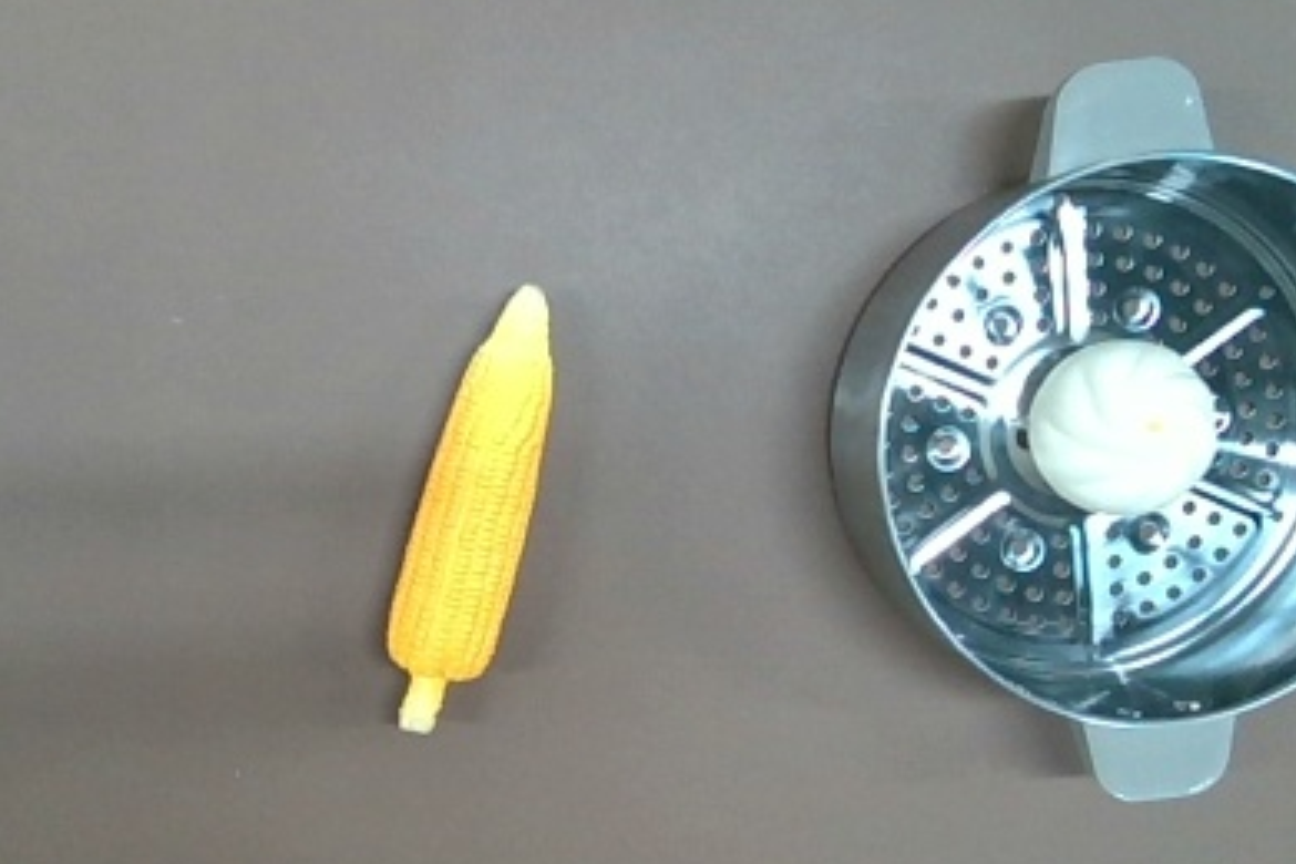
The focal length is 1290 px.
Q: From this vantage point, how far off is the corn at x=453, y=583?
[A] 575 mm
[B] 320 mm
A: A
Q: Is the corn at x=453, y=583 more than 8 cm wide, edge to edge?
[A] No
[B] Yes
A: A
